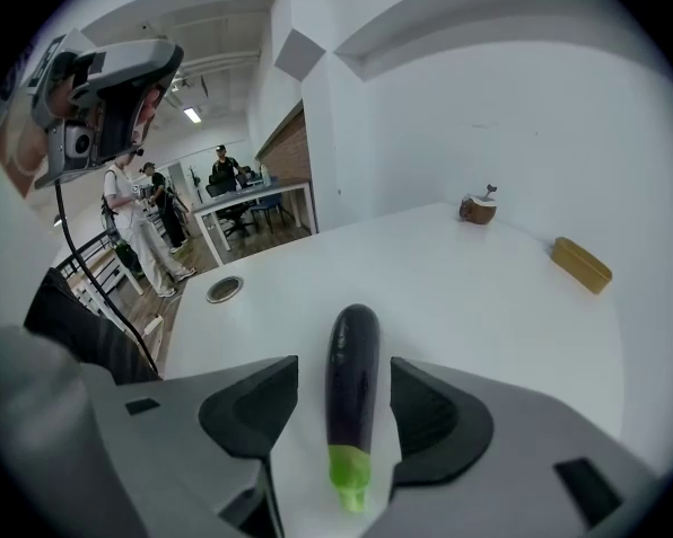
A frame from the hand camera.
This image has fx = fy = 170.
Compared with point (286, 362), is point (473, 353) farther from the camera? Yep.
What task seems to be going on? The gripper seems to be picking up or placing a vegetable on the table.
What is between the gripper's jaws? An eggplant is between the gripper's two black jaws.
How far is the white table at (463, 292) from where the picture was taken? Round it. Around 0.21 metres.
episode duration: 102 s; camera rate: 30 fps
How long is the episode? 102 seconds
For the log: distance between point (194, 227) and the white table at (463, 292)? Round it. Around 4.99 metres.
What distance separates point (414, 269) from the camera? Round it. Around 0.26 metres.
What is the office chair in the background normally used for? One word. Sitting
